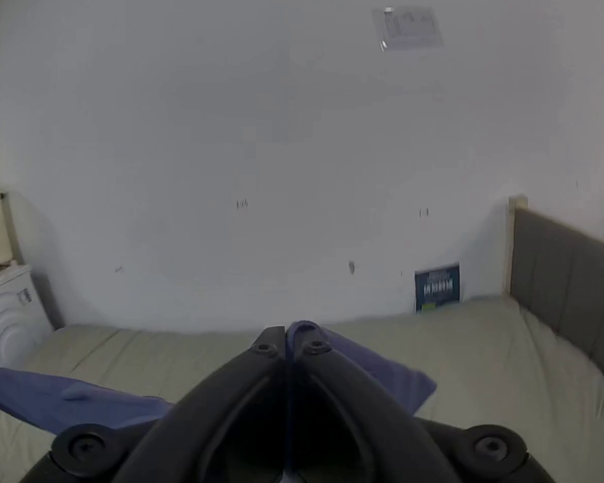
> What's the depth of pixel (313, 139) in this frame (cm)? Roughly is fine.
In camera coordinates, pixel (313, 139) has a depth of 88 cm.
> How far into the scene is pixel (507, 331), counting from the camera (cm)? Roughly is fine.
Pixel (507, 331) appears at a camera distance of 69 cm.
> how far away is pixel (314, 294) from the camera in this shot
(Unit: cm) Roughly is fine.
Pixel (314, 294) has a depth from the camera of 103 cm.
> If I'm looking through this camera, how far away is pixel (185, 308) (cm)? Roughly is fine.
The depth of pixel (185, 308) is 110 cm.
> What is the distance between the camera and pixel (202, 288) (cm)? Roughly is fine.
From the viewpoint of this photo, pixel (202, 288) is 107 cm away.
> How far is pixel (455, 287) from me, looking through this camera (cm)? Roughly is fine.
Measured from the camera, pixel (455, 287) is 99 cm away.
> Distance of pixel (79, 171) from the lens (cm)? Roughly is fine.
The range from the camera to pixel (79, 171) is 99 cm.
